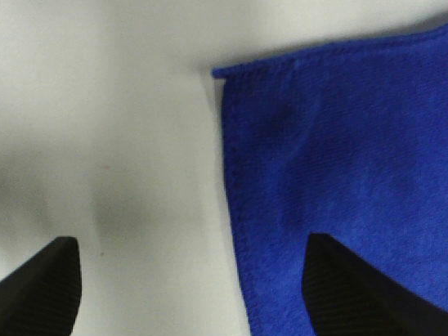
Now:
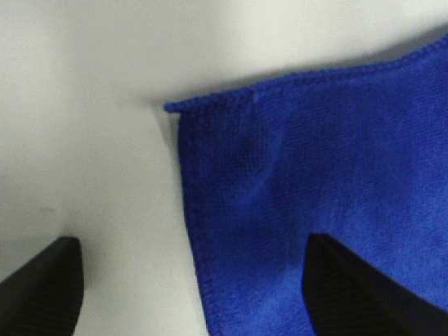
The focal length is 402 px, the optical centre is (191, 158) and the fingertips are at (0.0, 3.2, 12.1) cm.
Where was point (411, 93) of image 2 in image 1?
[445, 65]
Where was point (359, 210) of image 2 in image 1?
[388, 178]
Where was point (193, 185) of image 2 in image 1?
[233, 148]
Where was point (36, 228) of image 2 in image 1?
[84, 187]
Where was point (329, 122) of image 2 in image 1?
[365, 91]
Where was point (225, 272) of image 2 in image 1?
[259, 231]
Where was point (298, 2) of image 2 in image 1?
out of view
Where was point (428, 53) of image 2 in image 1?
out of view
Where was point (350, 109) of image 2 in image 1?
[385, 79]
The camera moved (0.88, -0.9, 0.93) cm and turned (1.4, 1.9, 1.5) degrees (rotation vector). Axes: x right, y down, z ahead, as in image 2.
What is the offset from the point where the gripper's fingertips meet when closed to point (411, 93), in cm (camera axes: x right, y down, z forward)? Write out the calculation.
Same point in image 1: (445, 65)
Lens distortion: small
With the camera's turn undone = (445, 65) rotated by (-1.4, -1.9, -1.5) degrees = (423, 71)
Shift in y = 71 − 93 = -22 px
Pixels from centre = 71 − 158 = -87 px
Depth = (focal length × move down − pixels from centre × move ahead) / shift = (402 × (-0.9) − (-87) × 0.93) / (-22) = (-361.8 − (-80.91)) / (-22) = -280.89 / (-22) = 12.8 cm
Right of the camera = (x − centre x) × depth / focal length = (411 − 191) × 12.8 / 402 = 7.0 cm
Down from the camera = (y − centre y) × depth / focal length = (93 − 158) × 12.8 / 402 = -2.1 cm
Offset = (right, down, depth) − fingertips = (7.0, -2.1, 12.8) − (0.0, 3.2, 12.1) = (7.0, -5.3, 0.7) cm
Is that point where the fingertips would close? no
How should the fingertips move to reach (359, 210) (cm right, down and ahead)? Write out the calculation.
Same point in image 1: (388, 178)
Lens distortion: small
With the camera's turn undone = (388, 178) rotated by (-1.4, -1.9, -1.5) degrees = (373, 183)
Shift in y = 183 − 210 = -27 px
Pixels from centre = 183 − 158 = 25 px
Depth = (focal length × move down − pixels from centre × move ahead) / shift = (402 × (-0.9) − 25 × 0.93) / (-27) = (-361.8 − 23.25) / (-27) = -385.05 / (-27) = 14.3 cm
Right of the camera = (x − centre x) × depth / focal length = (359 − 191) × 14.3 / 402 = 6.0 cm
Down from the camera = (y − centre y) × depth / focal length = (210 − 158) × 14.3 / 402 = 1.8 cm
Offset = (right, down, depth) − fingertips = (6.0, 1.8, 14.3) − (0.0, 3.2, 12.1) = (6.0, -1.4, 2.2) cm
Is that point where the fingertips would close? no
